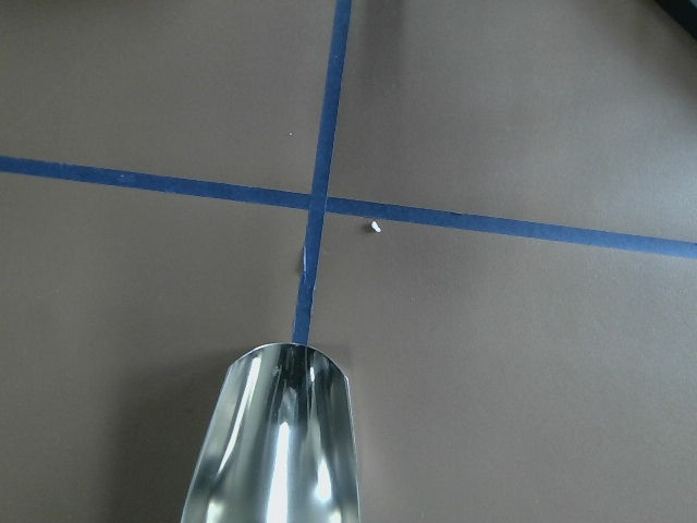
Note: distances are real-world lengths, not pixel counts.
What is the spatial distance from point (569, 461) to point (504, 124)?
0.720ft

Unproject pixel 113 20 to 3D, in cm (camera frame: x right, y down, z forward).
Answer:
(-15.1, -15.3, 32.1)

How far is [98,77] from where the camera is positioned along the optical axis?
319mm

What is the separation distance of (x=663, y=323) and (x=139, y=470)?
34.5 centimetres

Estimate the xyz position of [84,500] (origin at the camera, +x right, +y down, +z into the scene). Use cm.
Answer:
(-16.3, 14.8, 30.8)

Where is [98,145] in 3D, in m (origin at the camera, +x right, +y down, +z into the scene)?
(-0.158, -0.072, 0.317)

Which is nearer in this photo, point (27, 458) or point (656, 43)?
point (27, 458)

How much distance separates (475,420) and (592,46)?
0.839ft

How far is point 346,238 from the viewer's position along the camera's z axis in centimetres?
32.0

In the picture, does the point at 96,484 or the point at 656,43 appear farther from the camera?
the point at 656,43

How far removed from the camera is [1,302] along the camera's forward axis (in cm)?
31.1

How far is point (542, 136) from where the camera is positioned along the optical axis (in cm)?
32.7

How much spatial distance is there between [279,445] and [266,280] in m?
0.099

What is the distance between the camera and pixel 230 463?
28.8 cm

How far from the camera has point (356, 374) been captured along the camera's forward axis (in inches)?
12.50

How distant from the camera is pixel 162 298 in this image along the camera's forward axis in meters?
0.315

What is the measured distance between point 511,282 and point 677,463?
159 mm

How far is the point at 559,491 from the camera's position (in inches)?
12.56

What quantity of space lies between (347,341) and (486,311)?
9.0cm

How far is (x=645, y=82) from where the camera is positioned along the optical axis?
33.2cm
